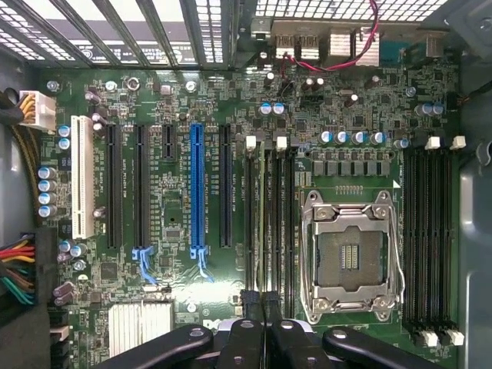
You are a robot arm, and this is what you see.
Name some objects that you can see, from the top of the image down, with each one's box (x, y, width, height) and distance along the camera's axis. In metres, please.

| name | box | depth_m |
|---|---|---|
| green motherboard | [39, 62, 421, 307] | 0.228 |
| white power connector | [19, 91, 37, 40] | 0.202 |
| white expansion slot | [71, 116, 24, 123] | 0.208 |
| blue expansion slot | [190, 123, 21, 158] | 0.220 |
| black expansion slot | [162, 124, 15, 37] | 0.219 |
| black memory slot | [105, 125, 17, 124] | 0.217 |
| black memory slot | [219, 125, 13, 123] | 0.225 |
| black memory slot | [134, 125, 16, 123] | 0.220 |
| black memory slot | [261, 149, 11, 142] | 0.229 |
| black memory slot | [284, 150, 11, 168] | 0.230 |
| black memory slot | [403, 150, 14, 181] | 0.234 |
| black memory slot | [427, 151, 16, 174] | 0.234 |
| black memory slot | [417, 151, 12, 171] | 0.234 |
| black memory slot | [439, 152, 14, 172] | 0.236 |
| black memory slot | [270, 153, 14, 140] | 0.230 |
| black memory slot | [244, 157, 10, 134] | 0.229 |
| silver CPU socket | [300, 191, 104, 133] | 0.233 |
| multicolored cable bundle | [0, 235, 35, 70] | 0.187 |

